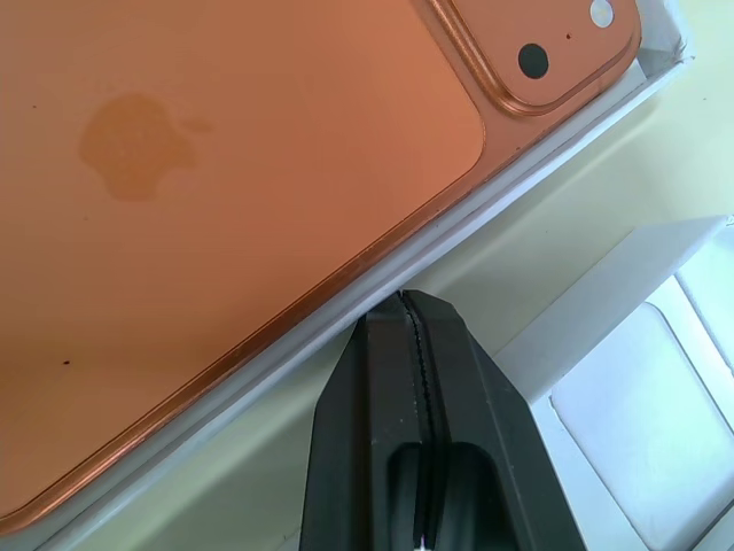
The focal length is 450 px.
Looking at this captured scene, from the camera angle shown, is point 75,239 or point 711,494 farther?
point 711,494

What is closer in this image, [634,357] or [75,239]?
[75,239]

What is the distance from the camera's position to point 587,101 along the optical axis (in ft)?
0.31

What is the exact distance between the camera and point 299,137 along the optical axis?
83 millimetres

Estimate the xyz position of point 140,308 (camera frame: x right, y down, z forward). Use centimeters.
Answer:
(-3.9, 0.6, 7.9)

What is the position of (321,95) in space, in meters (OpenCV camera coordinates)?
(-0.007, -0.033, 0.084)

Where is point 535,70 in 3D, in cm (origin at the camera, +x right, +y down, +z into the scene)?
(3.5, -4.2, 9.2)

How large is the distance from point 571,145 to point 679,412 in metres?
0.07

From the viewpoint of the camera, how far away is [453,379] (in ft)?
0.22

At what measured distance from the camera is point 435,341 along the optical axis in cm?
7.2

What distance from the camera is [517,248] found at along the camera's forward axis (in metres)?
0.11

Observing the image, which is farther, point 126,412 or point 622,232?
point 622,232

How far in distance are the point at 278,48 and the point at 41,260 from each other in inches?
2.20

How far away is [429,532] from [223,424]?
0.04 m

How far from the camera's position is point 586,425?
10.3 cm

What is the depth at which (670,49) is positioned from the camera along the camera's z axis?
10.6 cm

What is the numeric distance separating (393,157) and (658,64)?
73 millimetres

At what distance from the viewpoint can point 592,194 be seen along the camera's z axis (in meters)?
0.12

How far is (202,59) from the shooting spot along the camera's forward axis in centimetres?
8.1

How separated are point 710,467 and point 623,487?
2.9cm

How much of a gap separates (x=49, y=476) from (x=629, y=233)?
0.449 ft
